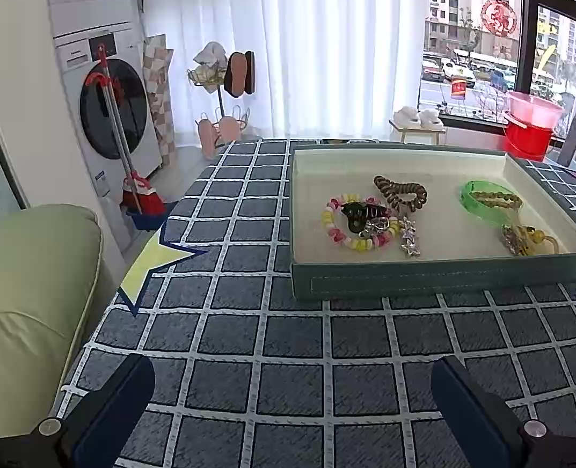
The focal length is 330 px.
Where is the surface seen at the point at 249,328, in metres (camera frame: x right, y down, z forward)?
(-0.026, 0.062, 0.212)

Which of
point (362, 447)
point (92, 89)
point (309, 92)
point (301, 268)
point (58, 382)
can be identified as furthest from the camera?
point (309, 92)

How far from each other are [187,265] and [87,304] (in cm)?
27.5

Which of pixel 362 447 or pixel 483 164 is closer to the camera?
pixel 362 447

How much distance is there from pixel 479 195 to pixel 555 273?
130mm

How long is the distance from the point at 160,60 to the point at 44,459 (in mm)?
1857

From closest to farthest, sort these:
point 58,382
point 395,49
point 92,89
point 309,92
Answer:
point 58,382 → point 92,89 → point 395,49 → point 309,92

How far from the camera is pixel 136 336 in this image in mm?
211

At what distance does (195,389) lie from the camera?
17.6 cm

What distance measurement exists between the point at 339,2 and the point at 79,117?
1351 mm

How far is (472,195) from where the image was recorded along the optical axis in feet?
1.022

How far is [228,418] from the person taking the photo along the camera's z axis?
6.31 inches

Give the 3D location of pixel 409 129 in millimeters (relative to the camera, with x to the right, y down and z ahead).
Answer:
(624, -549, 1576)

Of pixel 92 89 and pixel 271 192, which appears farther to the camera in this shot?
pixel 92 89

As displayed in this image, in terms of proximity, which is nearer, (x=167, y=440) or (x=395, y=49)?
(x=167, y=440)

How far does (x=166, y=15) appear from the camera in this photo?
1.577 metres

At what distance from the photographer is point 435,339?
193 millimetres

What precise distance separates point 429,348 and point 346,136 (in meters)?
1.812

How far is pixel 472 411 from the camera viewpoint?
0.213ft

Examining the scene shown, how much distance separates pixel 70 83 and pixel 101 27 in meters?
0.347

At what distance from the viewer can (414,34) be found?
4.692 ft

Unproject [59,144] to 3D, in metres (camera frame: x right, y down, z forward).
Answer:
(-0.643, -0.267, 0.752)

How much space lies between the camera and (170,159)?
6.123ft
